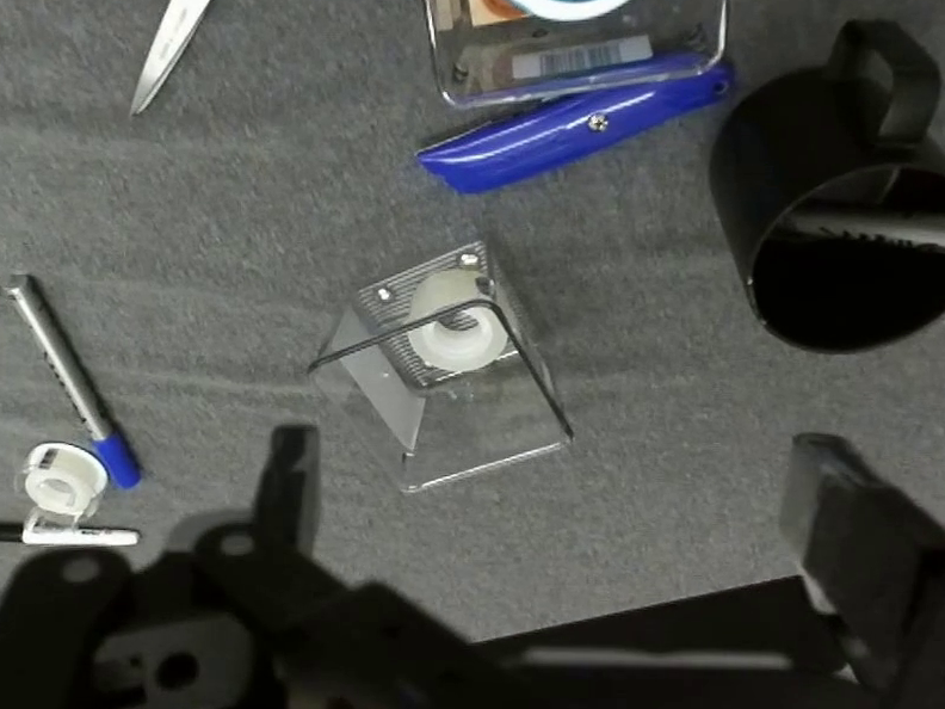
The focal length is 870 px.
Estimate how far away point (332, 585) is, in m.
0.105
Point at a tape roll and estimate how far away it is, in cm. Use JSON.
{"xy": [457, 335], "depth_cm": 47.1}
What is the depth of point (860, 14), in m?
0.371
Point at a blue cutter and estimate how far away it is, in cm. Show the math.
Pixel: (578, 128)
Edge pixels: (437, 177), (730, 72)
Size in pixels = √((730 − 437)² + (177 − 72)²) = 311 px
True size ≈ 13.8 cm
Distance from the camera = focal length × true size / size in pixels = 870 × 13.8 / 311 = 38.6 cm
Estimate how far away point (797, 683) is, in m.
0.093
